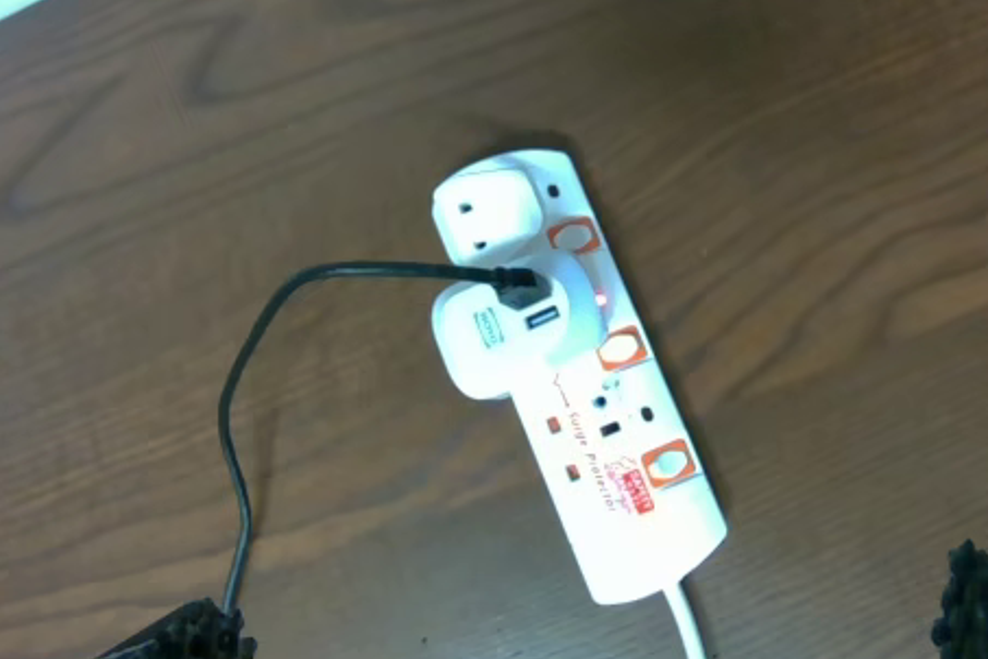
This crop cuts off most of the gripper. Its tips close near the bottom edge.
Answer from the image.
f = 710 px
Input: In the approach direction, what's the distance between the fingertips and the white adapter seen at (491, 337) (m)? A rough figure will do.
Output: 0.20
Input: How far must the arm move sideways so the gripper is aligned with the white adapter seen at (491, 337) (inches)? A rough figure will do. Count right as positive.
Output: -1
